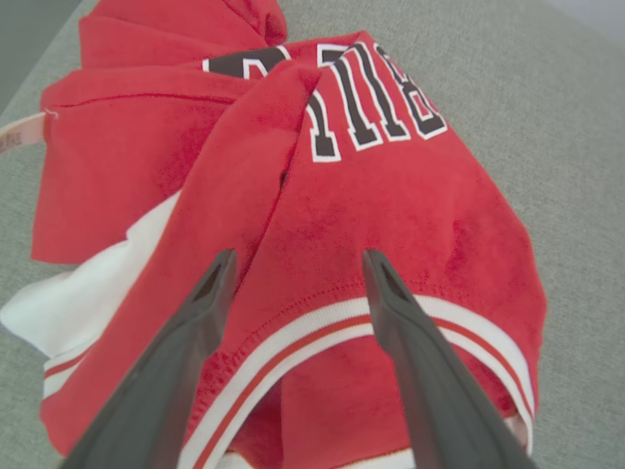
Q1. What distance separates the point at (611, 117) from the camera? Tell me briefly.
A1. Somewhere near 214 mm.

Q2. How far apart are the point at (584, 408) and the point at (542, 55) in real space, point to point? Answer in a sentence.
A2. I'd say 219 mm.

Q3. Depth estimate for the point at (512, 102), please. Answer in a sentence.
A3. It's about 198 mm away.

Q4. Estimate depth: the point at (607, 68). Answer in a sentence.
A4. The depth is 227 mm.

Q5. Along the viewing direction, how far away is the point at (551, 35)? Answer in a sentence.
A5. It's 225 mm away.

